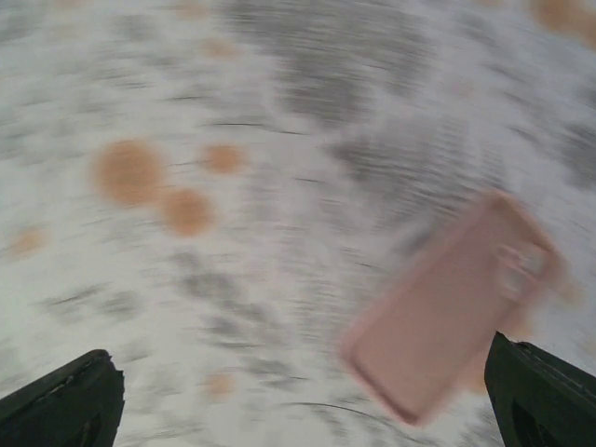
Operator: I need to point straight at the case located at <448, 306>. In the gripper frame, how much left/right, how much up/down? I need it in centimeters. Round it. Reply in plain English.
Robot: Shift 9 centimeters to the right and 9 centimeters down.
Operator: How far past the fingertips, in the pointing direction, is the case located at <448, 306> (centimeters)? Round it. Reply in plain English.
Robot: 14 centimeters ahead.
